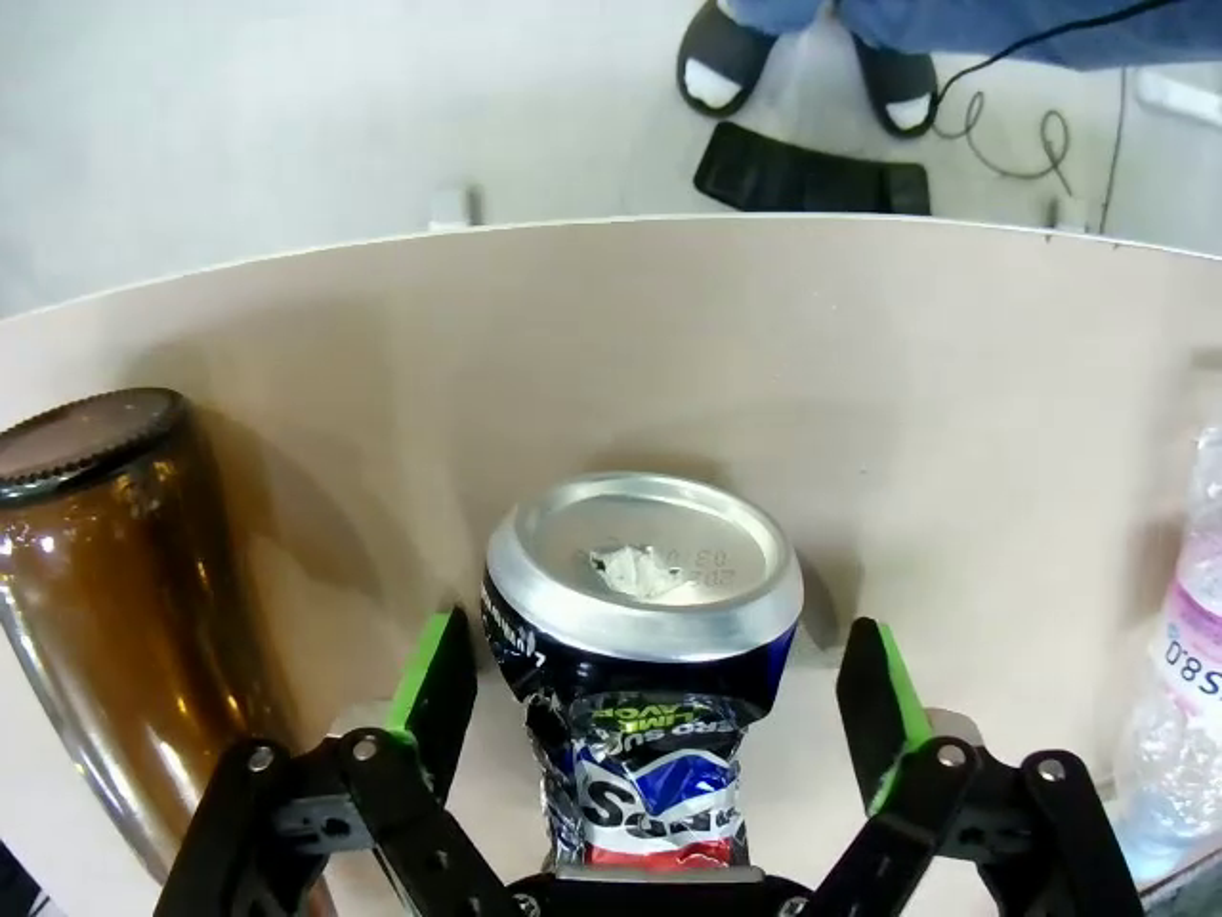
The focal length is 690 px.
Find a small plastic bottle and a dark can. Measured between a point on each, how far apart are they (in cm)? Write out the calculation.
Small plastic bottle: at (1169, 763), depth ≈ 13.7 cm
Dark can: at (642, 597), depth ≈ 9.8 cm
Offset in the image plane ≈ 16.7 cm
Depth offset = 13.7 − 9.8 = 3.9 cm
Total distance = √(offset in the image plane² + depth offset²) = √(16.7² + 3.9²) = 17.1 cm
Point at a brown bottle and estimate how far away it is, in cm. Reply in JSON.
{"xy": [125, 616], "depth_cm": 9.3}
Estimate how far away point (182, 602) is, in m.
0.104
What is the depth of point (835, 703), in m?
0.160
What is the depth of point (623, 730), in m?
0.105
